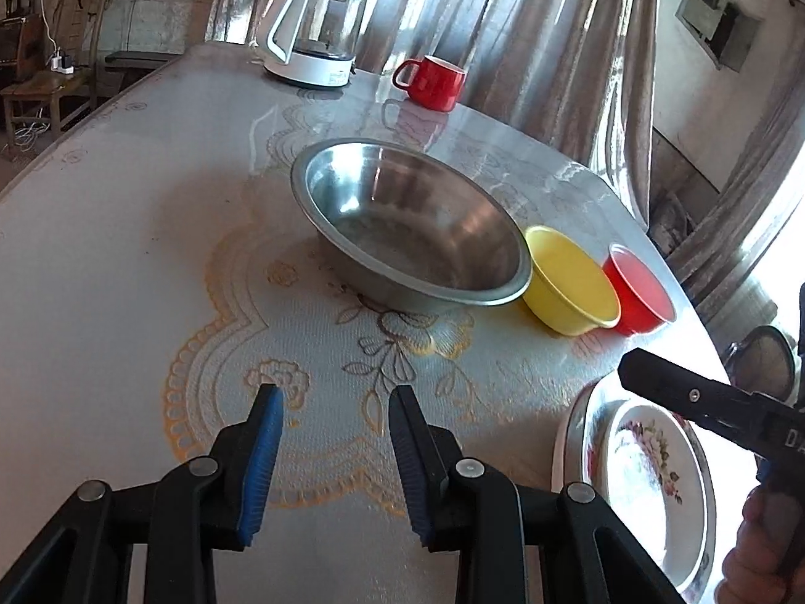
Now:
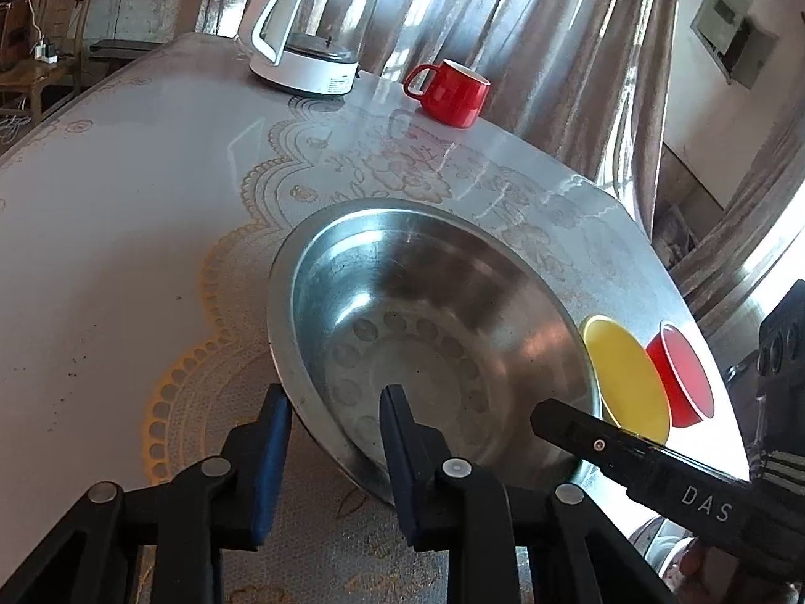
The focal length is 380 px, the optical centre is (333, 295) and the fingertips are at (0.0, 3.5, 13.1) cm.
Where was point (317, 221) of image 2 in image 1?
[312, 151]
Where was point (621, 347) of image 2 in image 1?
[570, 255]
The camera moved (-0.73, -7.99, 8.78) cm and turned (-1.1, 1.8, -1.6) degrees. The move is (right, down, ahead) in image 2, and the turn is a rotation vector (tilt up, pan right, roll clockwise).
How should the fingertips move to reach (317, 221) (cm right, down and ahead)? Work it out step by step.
Match in image 1: (312, 151)
Lens distortion: too large to triangulate
Depth by eye ≈ 17.3 cm
Right of the camera = (x - centre x) * depth / focal length = (317 - 333) * 17.3 / 380 = -0.7 cm
Down from the camera = (y - centre y) * depth / focal length = (221 - 295) * 17.3 / 380 = -3.4 cm
Offset = (right, down, depth) - fingertips = (-0.7, -3.4, 17.3) - (0.0, 3.5, 13.1) = (-0.7, -6.9, 4.2) cm
Would closing now pinch that exact spot? no
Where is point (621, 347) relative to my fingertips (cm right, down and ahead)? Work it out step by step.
Match in image 1: (570, 255)
Lens distortion: too large to triangulate
Depth by eye ≈ 23.4 cm
Right of the camera ≈ 22.7 cm
Down from the camera ≈ 4.1 cm
Offset = (right, down, depth) - fingertips = (22.7, 4.1, 23.4) - (0.0, 3.5, 13.1) = (22.7, 0.6, 10.3) cm
Would closing now pinch that exact spot? no
